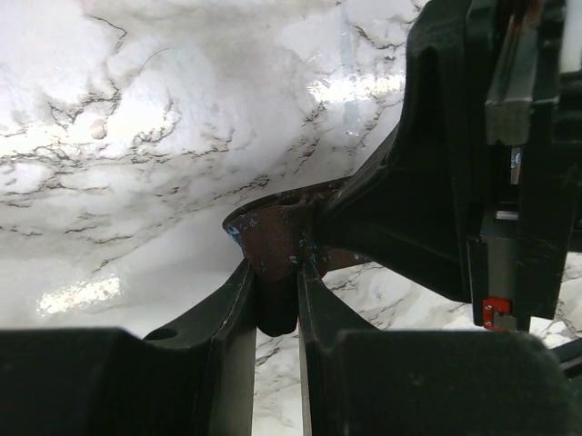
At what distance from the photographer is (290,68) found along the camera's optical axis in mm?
187

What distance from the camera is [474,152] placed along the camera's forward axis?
0.282 ft

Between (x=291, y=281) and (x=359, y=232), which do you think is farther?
(x=359, y=232)

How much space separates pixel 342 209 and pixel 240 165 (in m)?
0.066

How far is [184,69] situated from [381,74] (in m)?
0.108

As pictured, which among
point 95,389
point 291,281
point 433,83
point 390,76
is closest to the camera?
point 95,389

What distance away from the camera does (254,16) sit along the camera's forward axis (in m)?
0.177

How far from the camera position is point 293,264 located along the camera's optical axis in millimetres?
129

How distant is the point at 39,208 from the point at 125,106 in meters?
0.062

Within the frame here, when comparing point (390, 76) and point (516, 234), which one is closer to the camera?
point (516, 234)

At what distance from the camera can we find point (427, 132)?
0.314 ft

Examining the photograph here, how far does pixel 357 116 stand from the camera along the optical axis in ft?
0.663

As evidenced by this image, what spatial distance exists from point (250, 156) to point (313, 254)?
0.072m

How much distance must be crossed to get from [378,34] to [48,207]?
0.193 m

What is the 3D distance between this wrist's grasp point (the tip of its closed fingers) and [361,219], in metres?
0.040

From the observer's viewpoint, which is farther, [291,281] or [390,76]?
[390,76]

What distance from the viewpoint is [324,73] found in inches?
7.58

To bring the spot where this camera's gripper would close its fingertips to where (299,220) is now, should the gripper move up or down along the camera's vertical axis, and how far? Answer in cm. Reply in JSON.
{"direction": "up", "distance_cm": 2.0}

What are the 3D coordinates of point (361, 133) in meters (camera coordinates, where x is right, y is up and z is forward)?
(0.039, 0.051, 0.205)

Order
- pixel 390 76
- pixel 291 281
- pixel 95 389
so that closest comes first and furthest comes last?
pixel 95 389 < pixel 291 281 < pixel 390 76

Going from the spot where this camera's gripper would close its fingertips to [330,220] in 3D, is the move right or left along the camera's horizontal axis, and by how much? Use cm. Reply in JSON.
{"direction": "right", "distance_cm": 2.3}

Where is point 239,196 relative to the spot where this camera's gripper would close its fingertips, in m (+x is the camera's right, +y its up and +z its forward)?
(-0.022, 0.032, 0.041)

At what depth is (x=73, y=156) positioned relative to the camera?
16.5 centimetres

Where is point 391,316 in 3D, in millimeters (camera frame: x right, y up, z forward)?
(64, -62, 232)

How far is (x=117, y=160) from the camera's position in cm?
17.0

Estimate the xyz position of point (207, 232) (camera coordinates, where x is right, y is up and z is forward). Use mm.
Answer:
(-45, -5, 189)

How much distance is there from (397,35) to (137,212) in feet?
0.565
